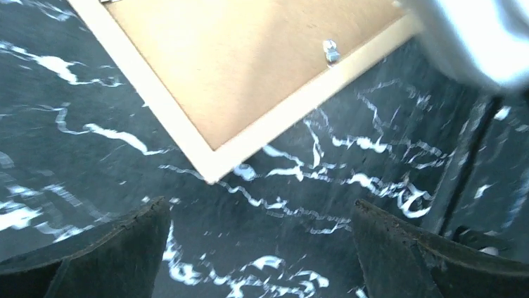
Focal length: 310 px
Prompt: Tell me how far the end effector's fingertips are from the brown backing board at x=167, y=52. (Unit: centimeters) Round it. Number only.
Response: 14

